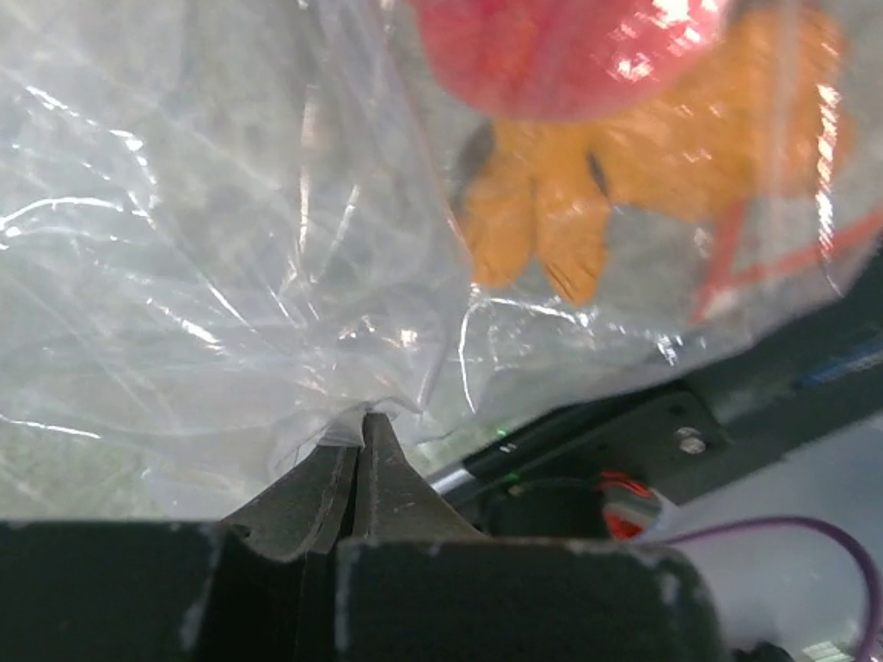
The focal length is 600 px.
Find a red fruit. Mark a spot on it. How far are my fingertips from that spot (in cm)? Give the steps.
Where the fingertips would meet: pixel (366, 424), depth ≈ 14.9 cm
Red fruit: pixel (523, 49), depth ≈ 16.9 cm
Ahead = object depth - fingertip depth = 16.9 - 14.9 = 2.0 cm
Right of the fingertips ≈ 4.4 cm
Down from the fingertips ≈ -10.4 cm
Total distance = sqrt(ahead^2 + right^2 + down^2) = sqrt(2.0^2 + 4.4^2 + (-10.4)^2) = 11.5 cm
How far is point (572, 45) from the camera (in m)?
0.167
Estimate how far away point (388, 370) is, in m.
0.253
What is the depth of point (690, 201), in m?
0.207
